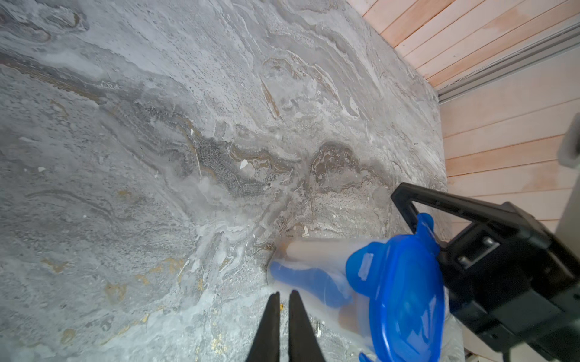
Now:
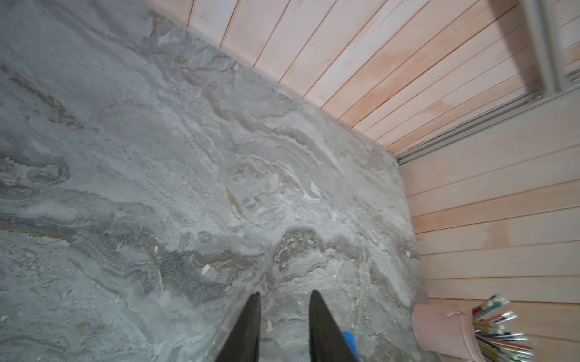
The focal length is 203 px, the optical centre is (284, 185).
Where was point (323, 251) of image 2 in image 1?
[358, 171]
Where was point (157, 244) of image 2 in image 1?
[192, 127]
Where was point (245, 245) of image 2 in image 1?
[283, 148]
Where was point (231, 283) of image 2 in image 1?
[269, 183]
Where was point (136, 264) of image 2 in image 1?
[172, 143]
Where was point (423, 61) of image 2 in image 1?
out of view
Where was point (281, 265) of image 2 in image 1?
[318, 176]
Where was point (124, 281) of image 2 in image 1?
[161, 158]
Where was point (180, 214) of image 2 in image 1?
[215, 101]
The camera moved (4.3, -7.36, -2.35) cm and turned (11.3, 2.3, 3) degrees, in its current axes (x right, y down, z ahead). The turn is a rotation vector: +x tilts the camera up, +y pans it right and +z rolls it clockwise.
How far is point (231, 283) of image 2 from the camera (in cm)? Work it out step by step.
Match in image 1: (269, 183)
Lens distortion: small, but non-square pixels can throw off triangulation
Depth: about 27.0 cm
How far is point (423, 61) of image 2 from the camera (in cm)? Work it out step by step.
Match in image 1: out of view, so can't triangulate
Depth: about 44.2 cm
